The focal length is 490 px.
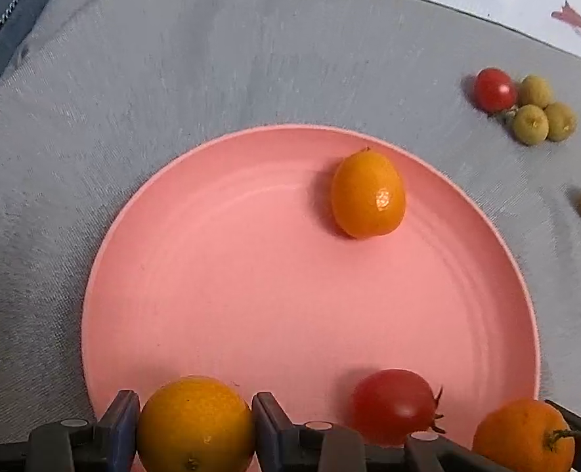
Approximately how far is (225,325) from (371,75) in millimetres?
195

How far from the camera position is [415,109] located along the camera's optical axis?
0.976 ft

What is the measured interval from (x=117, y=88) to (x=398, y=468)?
0.769 feet

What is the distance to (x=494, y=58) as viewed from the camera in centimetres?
34.5

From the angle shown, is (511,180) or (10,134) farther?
(511,180)

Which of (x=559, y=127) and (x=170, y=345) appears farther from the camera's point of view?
(x=559, y=127)

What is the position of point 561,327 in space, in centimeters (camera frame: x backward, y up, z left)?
(-23.7, -4.5, -15.2)

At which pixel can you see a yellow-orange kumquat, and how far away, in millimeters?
[195, 435], 113 millimeters

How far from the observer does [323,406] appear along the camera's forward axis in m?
0.19

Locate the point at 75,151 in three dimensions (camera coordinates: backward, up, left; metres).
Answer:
(-0.221, 0.043, 0.104)

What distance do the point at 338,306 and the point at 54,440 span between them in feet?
0.49

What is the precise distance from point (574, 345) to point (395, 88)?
188mm

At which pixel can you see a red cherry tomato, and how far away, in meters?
(392,406), 0.174 meters

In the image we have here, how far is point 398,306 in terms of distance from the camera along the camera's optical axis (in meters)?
0.22

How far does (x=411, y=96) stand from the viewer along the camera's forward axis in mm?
303

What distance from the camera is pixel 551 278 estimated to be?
25.3 cm

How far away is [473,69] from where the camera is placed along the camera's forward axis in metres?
0.33

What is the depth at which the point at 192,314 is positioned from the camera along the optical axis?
0.20 meters

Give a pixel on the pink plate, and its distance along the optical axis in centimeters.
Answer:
(245, 306), 20.5 centimeters

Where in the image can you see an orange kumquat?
[367, 194]

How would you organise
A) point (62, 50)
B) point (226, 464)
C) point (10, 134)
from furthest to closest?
point (62, 50), point (10, 134), point (226, 464)
